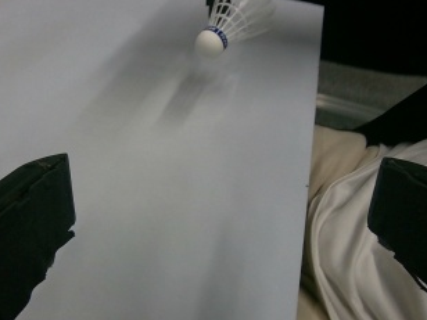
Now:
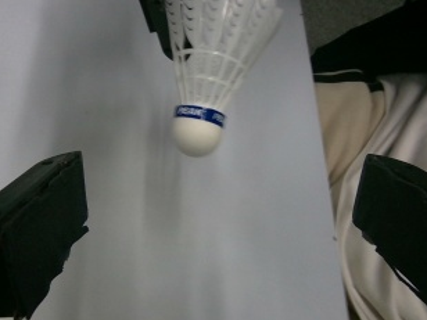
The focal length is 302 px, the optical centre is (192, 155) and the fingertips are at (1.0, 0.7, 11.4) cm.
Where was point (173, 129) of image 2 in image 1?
[198, 36]
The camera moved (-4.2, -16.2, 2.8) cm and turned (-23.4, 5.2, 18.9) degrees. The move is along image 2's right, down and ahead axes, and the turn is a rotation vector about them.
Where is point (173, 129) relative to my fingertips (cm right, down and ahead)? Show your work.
In image 1: (198, 36)
Lens distortion: small
Without the rotation = (198, 36) rotated by (23.4, -5.2, -18.9) degrees = (92, -134)
Parallax in y = -134 - 129 = -263 px
Pixels from centre = -134 - 155 = -289 px
Depth = (focal length * move down - pixels from centre * move ahead) / parallax = (302 * (-16.2) - (-289) * 2.8) / (-263) = (-4892.4 - (-809.2)) / (-263) = -4083.2 / (-263) = 15.5 cm
Right of the camera = (x - centre x) * depth / focal length = (173 - 192) * 15.5 / 302 = -1.0 cm
Down from the camera = (y - centre y) * depth / focal length = (129 - 155) * 15.5 / 302 = -1.3 cm
From the fingertips = (right, down, depth) - fingertips = (-1.0, -1.3, 15.5) - (1.0, 0.7, 11.4) = (-2.0, -2.0, 4.1) cm
Between the fingers? no
